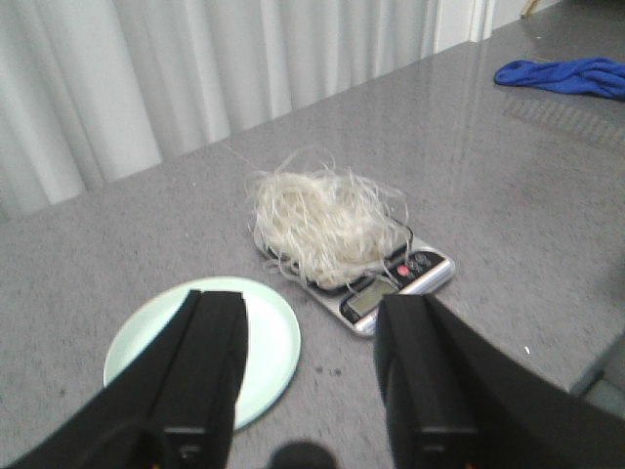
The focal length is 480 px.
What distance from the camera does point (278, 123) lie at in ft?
2.89

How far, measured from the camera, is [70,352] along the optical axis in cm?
49.2

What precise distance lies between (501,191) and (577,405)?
633 mm

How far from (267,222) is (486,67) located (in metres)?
0.72

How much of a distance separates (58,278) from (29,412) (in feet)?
0.60

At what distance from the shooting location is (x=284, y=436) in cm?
40.5

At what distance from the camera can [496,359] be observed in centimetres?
8.3

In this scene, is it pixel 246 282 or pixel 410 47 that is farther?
pixel 410 47

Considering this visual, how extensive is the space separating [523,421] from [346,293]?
43.7 centimetres

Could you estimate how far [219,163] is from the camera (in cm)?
77.8

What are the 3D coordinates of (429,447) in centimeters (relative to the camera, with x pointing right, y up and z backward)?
(1.9, -3.8, -7.7)

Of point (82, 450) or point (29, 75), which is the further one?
point (29, 75)

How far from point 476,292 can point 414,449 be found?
47.0 centimetres

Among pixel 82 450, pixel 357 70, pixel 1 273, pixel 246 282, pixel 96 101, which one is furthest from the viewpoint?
pixel 357 70

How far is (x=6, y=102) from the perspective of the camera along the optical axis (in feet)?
2.03

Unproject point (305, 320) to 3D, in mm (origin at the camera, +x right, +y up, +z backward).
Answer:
(-9, -113, -502)

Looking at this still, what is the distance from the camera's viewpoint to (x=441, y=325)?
97mm

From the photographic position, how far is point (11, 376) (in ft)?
1.55

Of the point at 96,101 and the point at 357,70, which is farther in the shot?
the point at 357,70

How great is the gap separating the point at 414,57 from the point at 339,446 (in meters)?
0.90

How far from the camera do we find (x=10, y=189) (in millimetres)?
703

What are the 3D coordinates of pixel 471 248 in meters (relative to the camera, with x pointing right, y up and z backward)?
(0.189, -0.043, -0.574)

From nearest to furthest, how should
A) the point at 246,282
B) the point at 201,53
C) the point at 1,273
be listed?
1. the point at 246,282
2. the point at 1,273
3. the point at 201,53
